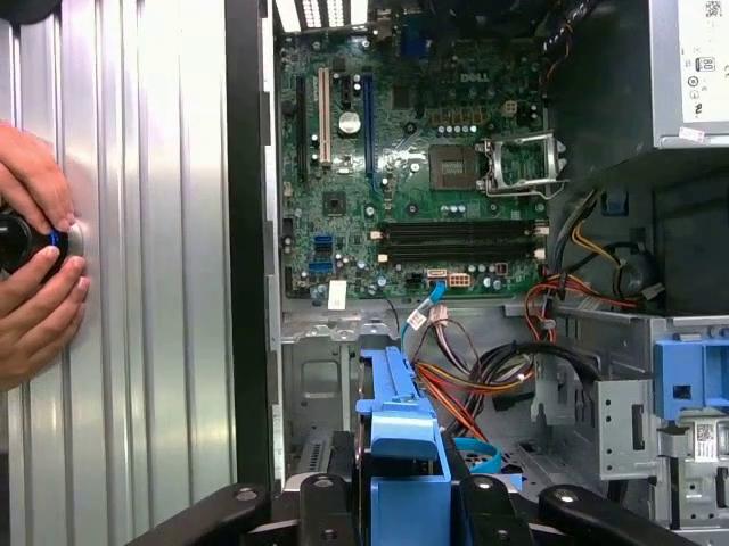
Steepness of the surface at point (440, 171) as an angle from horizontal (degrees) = 5
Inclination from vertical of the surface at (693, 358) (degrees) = 88
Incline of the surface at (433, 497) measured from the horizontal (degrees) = 11
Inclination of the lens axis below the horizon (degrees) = 89
